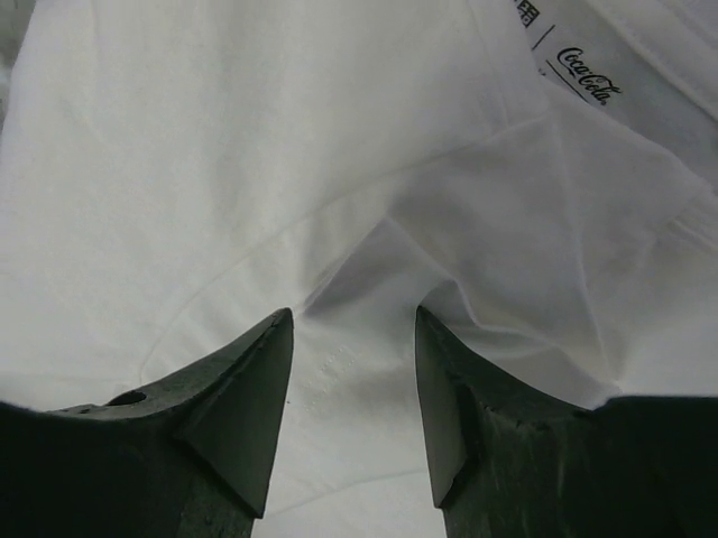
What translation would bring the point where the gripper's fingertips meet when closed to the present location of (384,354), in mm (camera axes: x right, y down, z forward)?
(12, 16, 24)

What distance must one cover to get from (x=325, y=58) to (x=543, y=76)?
0.063 m

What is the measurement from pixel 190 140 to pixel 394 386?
12.4cm

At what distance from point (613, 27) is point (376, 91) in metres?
0.063

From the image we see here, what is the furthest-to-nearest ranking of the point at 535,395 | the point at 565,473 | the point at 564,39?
the point at 564,39, the point at 535,395, the point at 565,473

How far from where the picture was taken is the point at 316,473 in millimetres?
208

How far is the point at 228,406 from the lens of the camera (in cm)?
8.4

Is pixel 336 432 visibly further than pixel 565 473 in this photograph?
Yes

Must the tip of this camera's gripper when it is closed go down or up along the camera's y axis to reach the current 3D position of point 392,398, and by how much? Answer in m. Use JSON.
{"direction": "down", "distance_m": 0.036}

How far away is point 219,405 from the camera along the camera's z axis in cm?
7.9

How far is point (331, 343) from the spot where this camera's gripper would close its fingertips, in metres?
0.027

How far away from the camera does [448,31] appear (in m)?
0.120

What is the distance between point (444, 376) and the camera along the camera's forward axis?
0.299 feet

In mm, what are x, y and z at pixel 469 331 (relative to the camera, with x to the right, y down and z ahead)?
(35, 22, 152)

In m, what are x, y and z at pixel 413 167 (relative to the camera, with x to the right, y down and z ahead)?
(0.014, -0.031, 0.136)

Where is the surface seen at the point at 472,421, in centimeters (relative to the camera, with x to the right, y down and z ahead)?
(1.6, 2.4, 6.8)

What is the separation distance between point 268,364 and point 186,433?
5.0 centimetres

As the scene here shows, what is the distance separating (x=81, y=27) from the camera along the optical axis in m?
0.149

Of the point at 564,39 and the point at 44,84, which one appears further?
the point at 44,84

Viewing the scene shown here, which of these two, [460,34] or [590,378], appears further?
[590,378]

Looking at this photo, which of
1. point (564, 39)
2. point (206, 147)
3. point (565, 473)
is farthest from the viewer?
point (206, 147)

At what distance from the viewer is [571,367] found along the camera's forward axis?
0.485 ft

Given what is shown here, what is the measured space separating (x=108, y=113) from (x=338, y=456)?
17.5 centimetres

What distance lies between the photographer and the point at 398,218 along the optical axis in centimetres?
14.3

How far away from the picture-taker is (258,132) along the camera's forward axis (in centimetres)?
15.3

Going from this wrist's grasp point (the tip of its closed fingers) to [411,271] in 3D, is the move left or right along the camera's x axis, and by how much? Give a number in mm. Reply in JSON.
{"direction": "right", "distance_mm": 20}

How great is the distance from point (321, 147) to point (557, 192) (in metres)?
0.074
